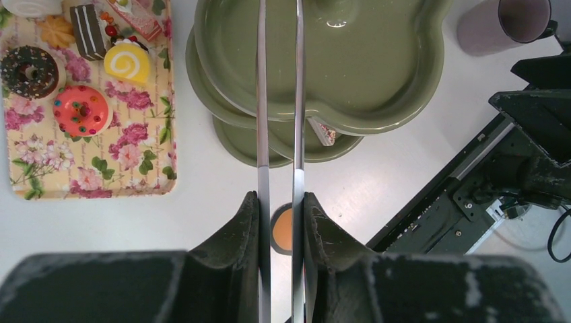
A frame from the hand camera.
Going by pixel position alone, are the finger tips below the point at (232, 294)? no
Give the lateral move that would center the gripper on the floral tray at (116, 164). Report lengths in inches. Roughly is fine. left 10
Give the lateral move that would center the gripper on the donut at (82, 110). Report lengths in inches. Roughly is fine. left 10
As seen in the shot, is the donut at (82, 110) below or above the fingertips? above
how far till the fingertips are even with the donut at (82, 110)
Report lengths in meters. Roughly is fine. 0.21
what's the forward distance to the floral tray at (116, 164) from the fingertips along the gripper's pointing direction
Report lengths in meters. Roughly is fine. 0.18
